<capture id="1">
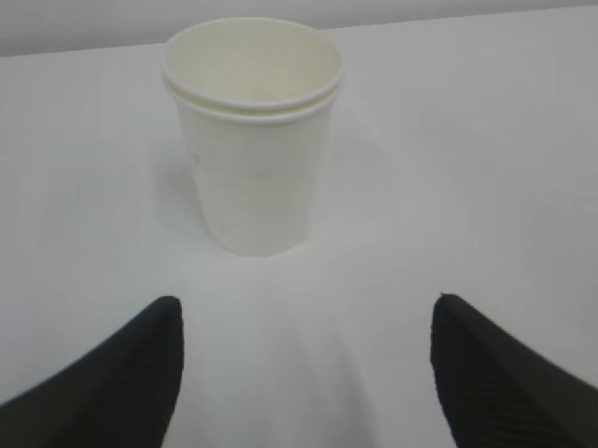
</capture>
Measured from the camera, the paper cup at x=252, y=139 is 16.2 centimeters away.
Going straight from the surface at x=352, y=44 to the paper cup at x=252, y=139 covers 27.8 centimeters.
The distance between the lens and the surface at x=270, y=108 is 15.4 centimeters.
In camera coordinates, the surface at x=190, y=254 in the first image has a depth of 21.9 centimeters.
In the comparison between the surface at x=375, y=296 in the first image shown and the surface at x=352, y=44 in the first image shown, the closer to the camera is the surface at x=375, y=296 in the first image shown.
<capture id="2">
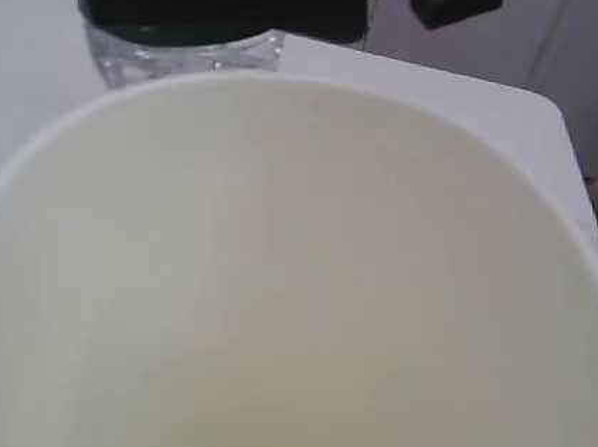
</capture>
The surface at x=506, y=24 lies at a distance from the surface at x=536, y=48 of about 9.8 centimeters.
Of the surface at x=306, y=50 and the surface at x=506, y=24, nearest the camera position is the surface at x=306, y=50.
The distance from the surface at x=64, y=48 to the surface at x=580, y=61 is 146.8 centimeters.
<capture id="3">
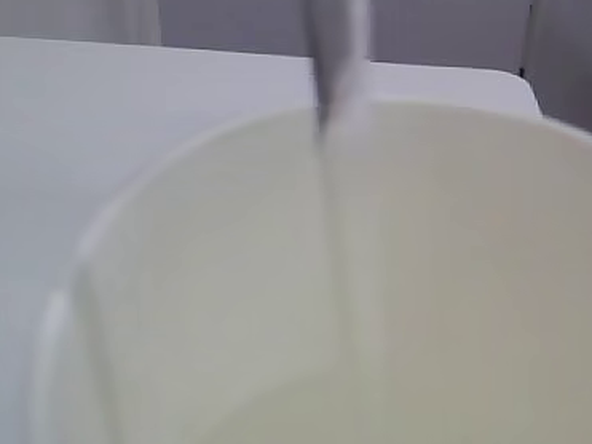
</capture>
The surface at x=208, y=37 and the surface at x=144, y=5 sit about 13.8 centimeters from each other.
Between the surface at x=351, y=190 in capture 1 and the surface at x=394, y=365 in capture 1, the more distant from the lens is the surface at x=351, y=190 in capture 1.
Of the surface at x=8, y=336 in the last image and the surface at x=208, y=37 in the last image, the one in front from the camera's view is the surface at x=8, y=336 in the last image.
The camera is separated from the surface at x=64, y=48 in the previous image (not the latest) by 51.3 centimeters.
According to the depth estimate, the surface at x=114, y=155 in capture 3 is 45.4 centimeters from the camera.
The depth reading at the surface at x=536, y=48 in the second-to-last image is 166.5 centimeters.
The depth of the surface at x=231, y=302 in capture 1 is 20.0 centimeters.
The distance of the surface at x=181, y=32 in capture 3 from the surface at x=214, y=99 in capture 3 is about 99.4 centimeters.
